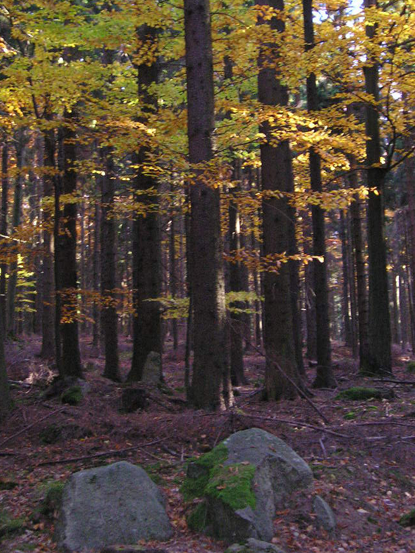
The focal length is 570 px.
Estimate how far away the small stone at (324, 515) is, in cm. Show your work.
Opposite edges: (317, 494), (330, 532)
Actual size: about 36.3 cm
Size in pixels = sqrt((330 - 317)^2 + (532 - 494)^2) = 40 px
Distance = focal length * actual size / size in pixels = 570 * 36.3 / 40 = 517.3 cm
